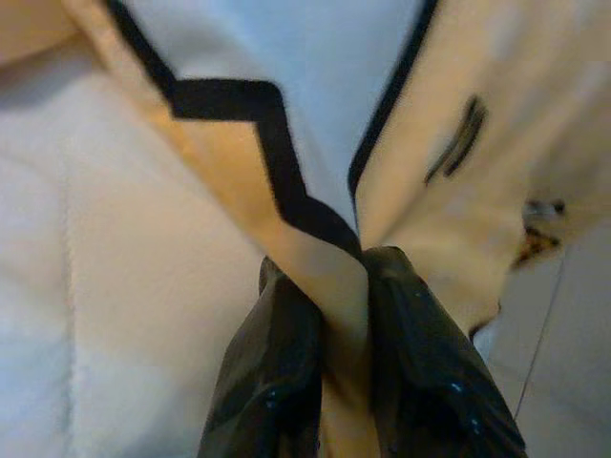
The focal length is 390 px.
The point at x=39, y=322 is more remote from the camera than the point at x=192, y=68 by 2.0 cm.
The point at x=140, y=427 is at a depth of 8.5 cm.
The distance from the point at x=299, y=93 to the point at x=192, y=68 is 1.8 cm.
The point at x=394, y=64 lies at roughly 8.6 cm from the camera.
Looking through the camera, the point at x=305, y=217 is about 6.4 cm away.
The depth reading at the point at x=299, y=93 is 6.8 cm.
